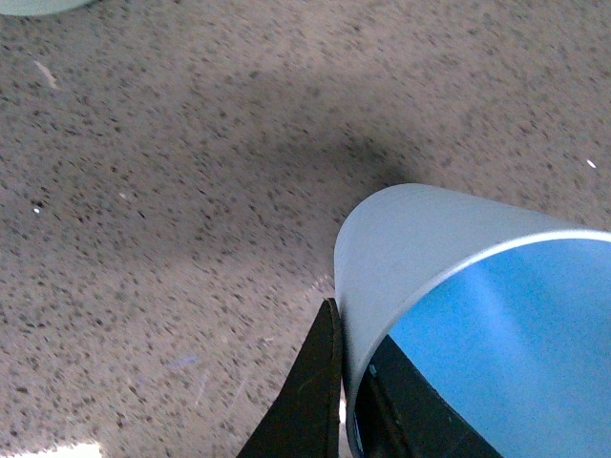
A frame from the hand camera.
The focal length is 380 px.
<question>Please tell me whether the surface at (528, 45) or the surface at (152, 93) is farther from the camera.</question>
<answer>surface at (528, 45)</answer>
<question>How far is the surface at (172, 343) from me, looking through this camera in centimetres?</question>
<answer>15.7</answer>
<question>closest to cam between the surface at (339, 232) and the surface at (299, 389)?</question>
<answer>surface at (299, 389)</answer>
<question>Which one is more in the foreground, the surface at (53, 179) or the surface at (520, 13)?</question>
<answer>surface at (53, 179)</answer>
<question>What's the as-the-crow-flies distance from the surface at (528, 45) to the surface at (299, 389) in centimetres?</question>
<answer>19.2</answer>
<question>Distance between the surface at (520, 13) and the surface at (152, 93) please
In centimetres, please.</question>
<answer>17.1</answer>
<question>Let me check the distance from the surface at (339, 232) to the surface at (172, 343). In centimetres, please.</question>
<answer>8.4</answer>
